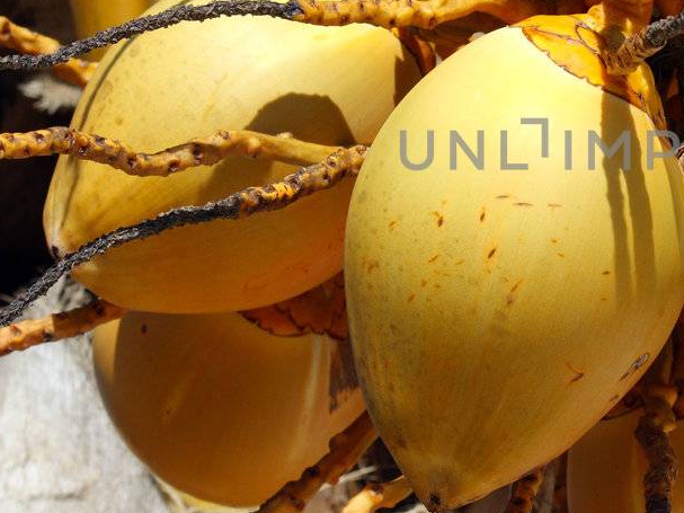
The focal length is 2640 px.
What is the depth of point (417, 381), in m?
1.115
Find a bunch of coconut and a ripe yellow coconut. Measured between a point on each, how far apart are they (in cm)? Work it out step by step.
Bunch of coconut: pixel (596, 220), depth ≈ 109.9 cm
Ripe yellow coconut: pixel (513, 258), depth ≈ 109.1 cm
Offset in the image plane ≈ 3.7 cm
Depth offset = 109.9 - 109.1 = 0.8 cm
Total distance = √(offset in the image plane² + depth offset²) = √(3.7² + 0.8²) = 3.8 cm
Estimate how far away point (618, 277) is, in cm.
110.2
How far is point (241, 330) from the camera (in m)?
1.340
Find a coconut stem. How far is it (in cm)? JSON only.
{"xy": [255, 9], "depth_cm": 113.2}
